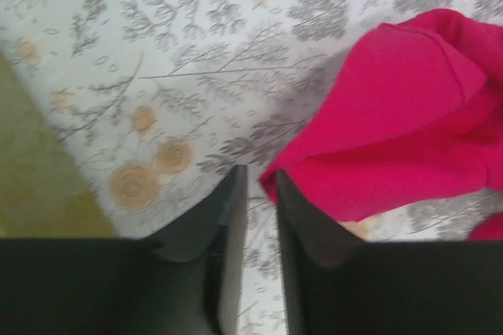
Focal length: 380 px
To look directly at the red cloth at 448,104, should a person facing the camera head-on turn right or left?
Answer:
left
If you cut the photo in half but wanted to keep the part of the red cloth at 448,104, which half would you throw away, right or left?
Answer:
left
